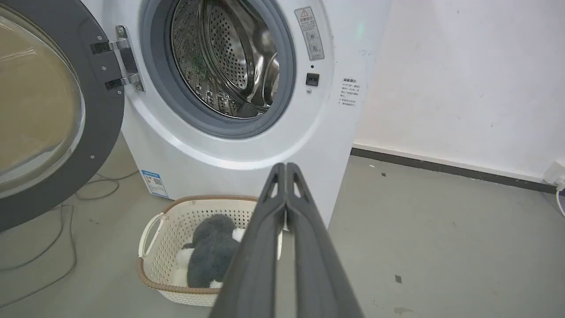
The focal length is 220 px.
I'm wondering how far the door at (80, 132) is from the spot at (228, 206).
36.6 cm.
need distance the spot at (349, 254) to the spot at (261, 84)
66.3 cm.
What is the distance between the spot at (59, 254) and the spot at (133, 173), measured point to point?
36.3 cm.
